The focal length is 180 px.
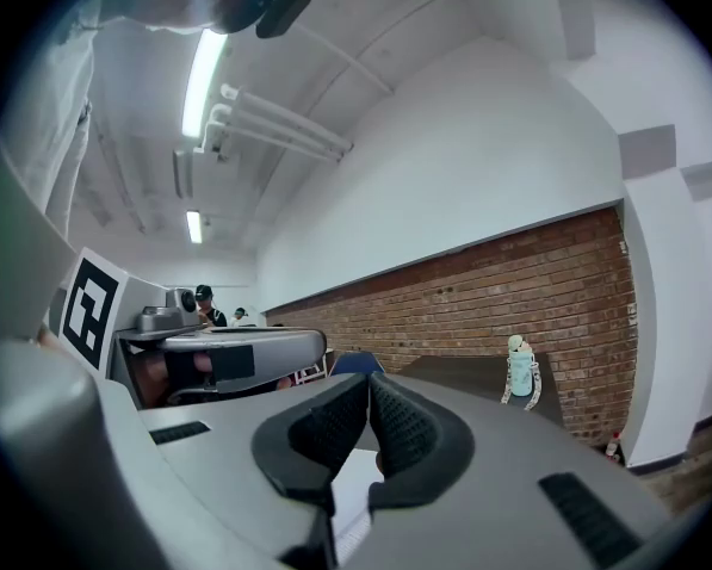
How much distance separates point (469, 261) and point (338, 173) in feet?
6.64

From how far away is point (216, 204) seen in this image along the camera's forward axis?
10.303ft

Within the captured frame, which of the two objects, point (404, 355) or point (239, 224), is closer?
point (404, 355)

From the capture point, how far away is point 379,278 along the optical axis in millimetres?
1910

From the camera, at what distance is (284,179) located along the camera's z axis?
290.1 cm

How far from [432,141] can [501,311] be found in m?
1.51

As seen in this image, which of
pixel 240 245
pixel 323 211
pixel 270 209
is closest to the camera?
pixel 323 211

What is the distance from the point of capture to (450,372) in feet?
3.35

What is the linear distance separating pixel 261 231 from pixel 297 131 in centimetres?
341.0

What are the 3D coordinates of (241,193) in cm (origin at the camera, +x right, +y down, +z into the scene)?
(-239.3, -188.0, 315.7)

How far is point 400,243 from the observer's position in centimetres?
154.1

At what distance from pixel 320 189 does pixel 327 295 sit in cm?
164.2

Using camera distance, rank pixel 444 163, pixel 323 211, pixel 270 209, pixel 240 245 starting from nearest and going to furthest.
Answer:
pixel 444 163 → pixel 323 211 → pixel 270 209 → pixel 240 245

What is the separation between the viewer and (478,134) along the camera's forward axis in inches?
36.84

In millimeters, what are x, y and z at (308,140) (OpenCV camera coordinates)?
(-622, -1822, 1867)

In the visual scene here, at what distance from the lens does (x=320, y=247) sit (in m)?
2.52

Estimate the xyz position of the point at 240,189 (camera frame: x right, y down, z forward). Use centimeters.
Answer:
(-234.7, -191.9, 303.0)

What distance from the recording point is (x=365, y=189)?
1845mm

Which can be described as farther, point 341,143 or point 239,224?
point 239,224

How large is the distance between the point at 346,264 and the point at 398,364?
125.5 centimetres

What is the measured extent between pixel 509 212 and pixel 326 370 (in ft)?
9.46

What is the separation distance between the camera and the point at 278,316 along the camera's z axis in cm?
437.5

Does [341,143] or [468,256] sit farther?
[341,143]
